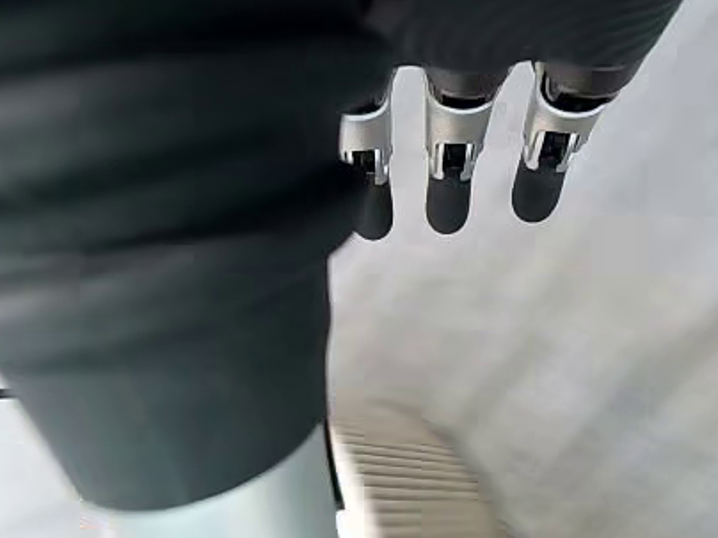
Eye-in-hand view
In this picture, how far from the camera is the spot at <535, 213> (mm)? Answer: It's about 180 mm away.
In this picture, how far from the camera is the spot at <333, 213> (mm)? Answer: Its depth is about 62 mm.
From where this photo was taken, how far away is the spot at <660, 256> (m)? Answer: Maybe 0.601 m.
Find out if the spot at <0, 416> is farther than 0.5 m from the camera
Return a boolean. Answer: True
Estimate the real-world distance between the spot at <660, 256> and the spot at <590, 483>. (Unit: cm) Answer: Somewhere around 27.5 cm.
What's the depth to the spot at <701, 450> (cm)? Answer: Its depth is about 52.3 cm.
